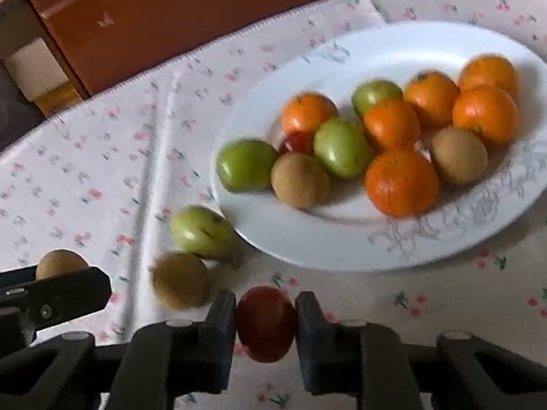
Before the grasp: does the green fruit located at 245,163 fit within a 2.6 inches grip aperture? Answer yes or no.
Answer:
yes
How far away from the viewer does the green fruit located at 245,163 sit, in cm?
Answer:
24
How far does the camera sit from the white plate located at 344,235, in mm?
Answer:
213
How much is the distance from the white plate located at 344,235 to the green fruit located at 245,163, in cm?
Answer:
6
